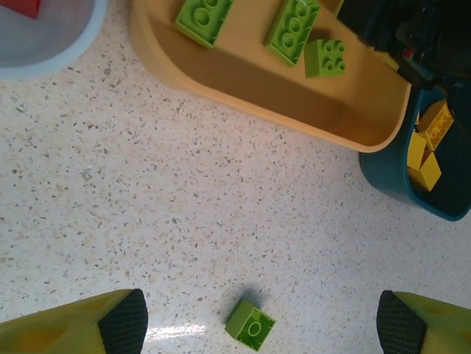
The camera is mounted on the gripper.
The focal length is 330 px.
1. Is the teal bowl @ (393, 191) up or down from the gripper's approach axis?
down
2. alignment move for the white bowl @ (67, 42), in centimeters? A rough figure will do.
10 centimetres left, then 6 centimetres up
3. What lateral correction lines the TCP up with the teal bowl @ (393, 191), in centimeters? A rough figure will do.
14 centimetres right
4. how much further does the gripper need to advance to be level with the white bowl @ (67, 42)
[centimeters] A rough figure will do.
about 11 centimetres
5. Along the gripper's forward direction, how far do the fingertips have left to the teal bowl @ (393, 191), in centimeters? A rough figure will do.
about 24 centimetres
